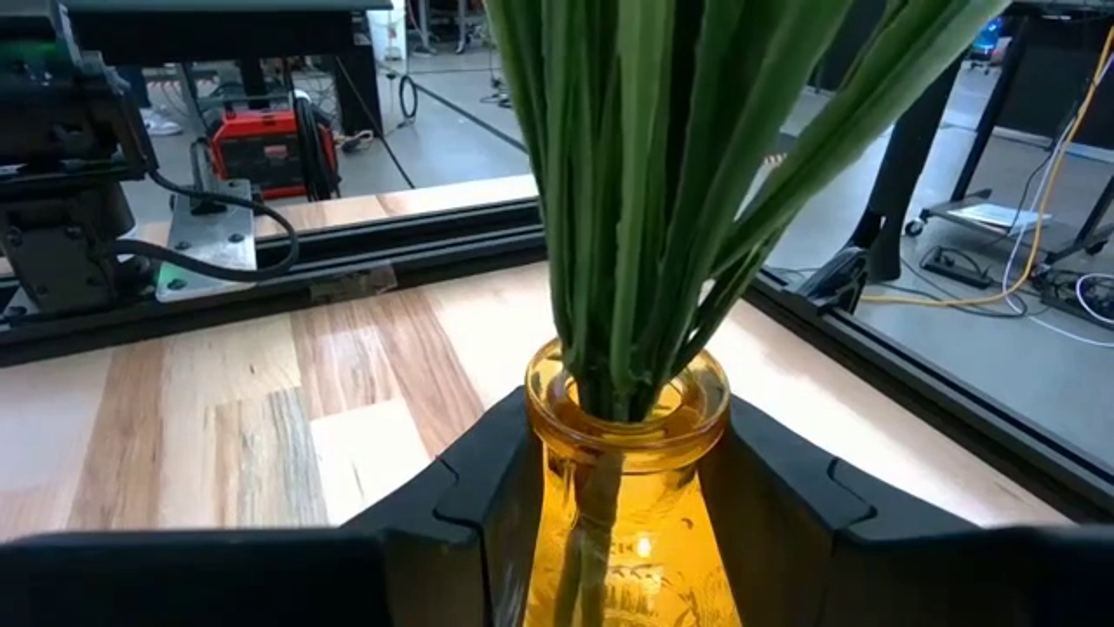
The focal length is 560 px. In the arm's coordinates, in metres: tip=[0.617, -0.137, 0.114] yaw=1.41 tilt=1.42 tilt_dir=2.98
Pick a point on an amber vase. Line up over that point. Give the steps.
Amber vase: at (629, 565)
Going straight down, the gripper lands: below the picture
Offset right in the picture ≈ 0.000 m
Offset up in the picture ≈ -0.026 m (as if seen from straight overhead; perspective puts the point's pixel above the landing spot)
Picture right, in the arm's axes = (cos(yaw), sin(yaw)) = (cos(1.41), sin(1.41)) = (0.160, 0.987)
Picture up, in the arm's axes = (-sin(yaw), cos(yaw)) = (-0.987, 0.160)
Move = offset right × picture right + offset up × picture up = 0.000 × (0.160, 0.987) + (-0.026) × (-0.987, 0.160) = (0.026, -0.004) m
New position = tip + move = (0.617, -0.137) + (0.026, -0.004) = (0.643, -0.141) m
Length of the move = √(0.026² + (-0.004)²) = 0.026 m
Lined up before the move (within 0.02 m)? 0.026 ≥ 0.02, so no
